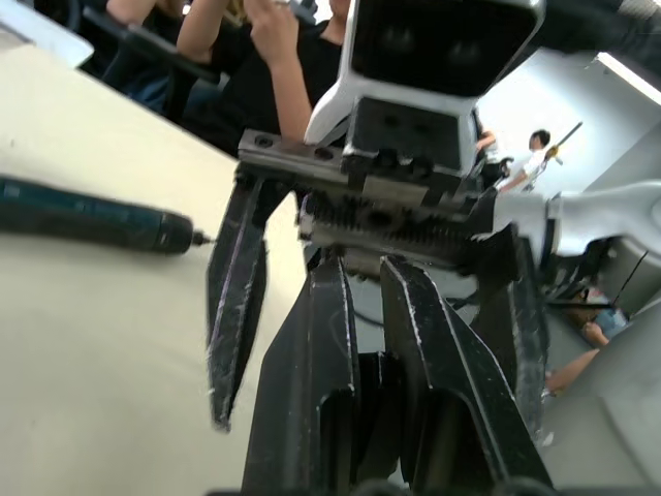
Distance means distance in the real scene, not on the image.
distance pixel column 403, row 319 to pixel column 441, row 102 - 3 inches.
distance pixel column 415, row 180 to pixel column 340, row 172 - 1 inch.
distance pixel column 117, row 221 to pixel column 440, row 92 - 11 inches.
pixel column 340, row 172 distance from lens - 5 inches.
